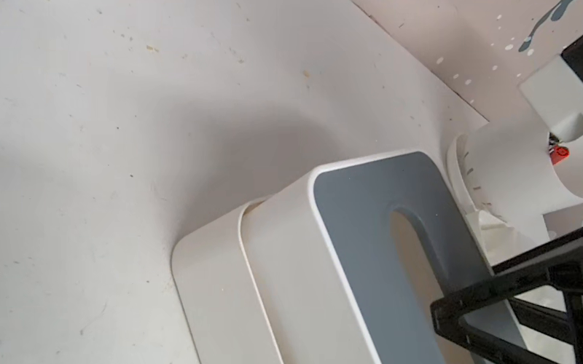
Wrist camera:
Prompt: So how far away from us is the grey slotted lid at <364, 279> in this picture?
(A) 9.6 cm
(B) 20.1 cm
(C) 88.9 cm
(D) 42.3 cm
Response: (B)

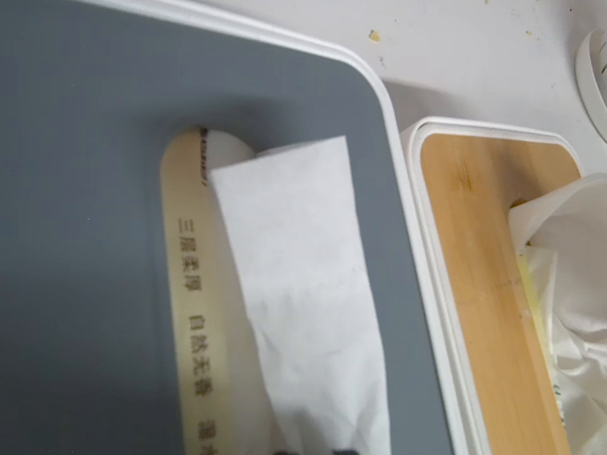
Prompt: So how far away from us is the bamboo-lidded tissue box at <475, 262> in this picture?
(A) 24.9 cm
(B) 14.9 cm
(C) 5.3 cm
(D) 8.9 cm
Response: (B)

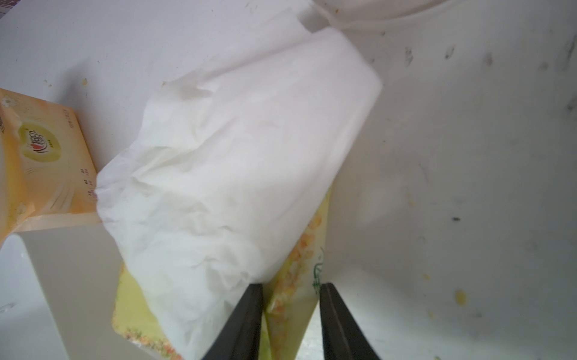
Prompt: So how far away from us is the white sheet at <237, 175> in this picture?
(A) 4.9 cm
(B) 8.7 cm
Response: (B)

